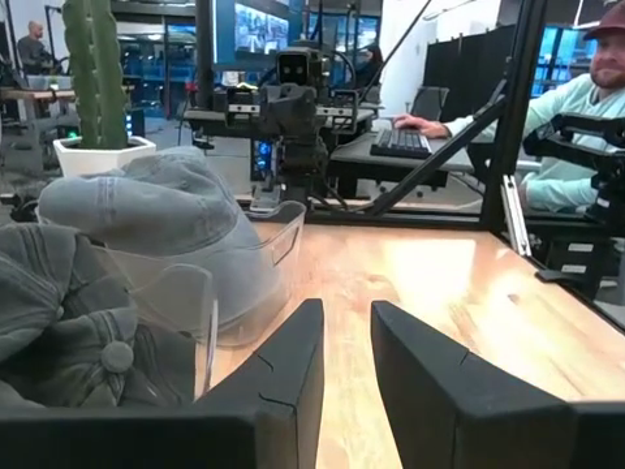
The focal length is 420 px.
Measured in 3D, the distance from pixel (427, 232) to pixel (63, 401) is 65.6 cm.
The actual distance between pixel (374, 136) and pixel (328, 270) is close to 90.3 cm.
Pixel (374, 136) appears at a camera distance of 138.9 cm.
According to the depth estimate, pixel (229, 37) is 117.0 cm from the camera.
